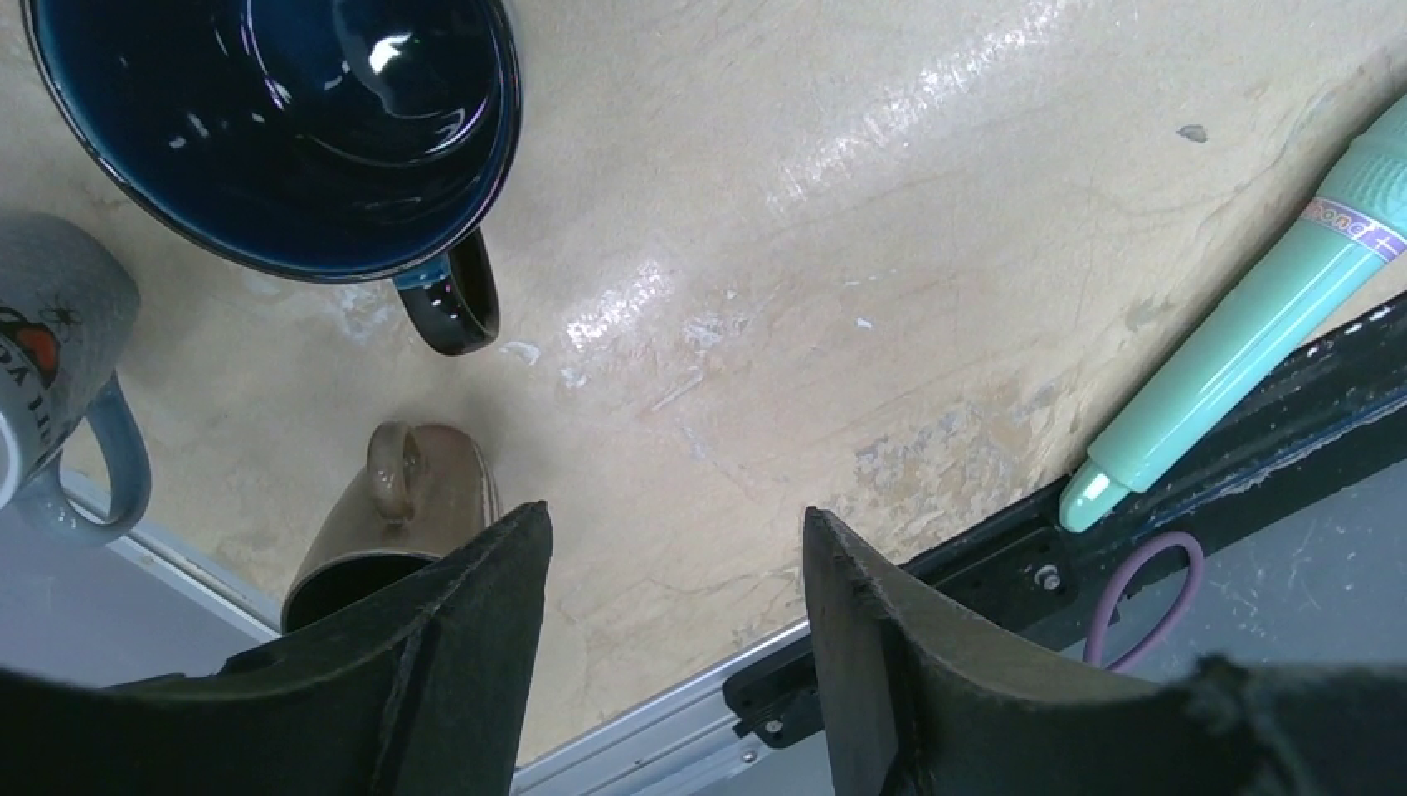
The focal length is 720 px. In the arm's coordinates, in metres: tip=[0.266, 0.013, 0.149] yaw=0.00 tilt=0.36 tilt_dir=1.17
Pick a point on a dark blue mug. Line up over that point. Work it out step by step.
Dark blue mug: pixel (301, 125)
Where the gripper would land: (635, 287)
Gap right in the picture ≈ -0.100 m
Gap up in the picture ≈ 0.062 m
Picture right, in the arm's axes = (cos(yaw), sin(yaw)) = (cos(0.00), sin(0.00)) = (1.000, 0.000)
Picture up, in the arm's axes = (-sin(yaw), cos(yaw)) = (0.000, 1.000)
Move = gap right × picture right + gap up × picture up = -0.100 × (1.000, 0.000) + 0.062 × (0.000, 1.000) = (-0.100, 0.062) m
Target = tip + move = (0.266, 0.013) + (-0.100, 0.062) = (0.166, 0.075) m
Length of the move = √((-0.100)² + 0.062²) = 0.118 m
Lined up before the move (within 0.02 m)? 0.118 ≥ 0.02, so no
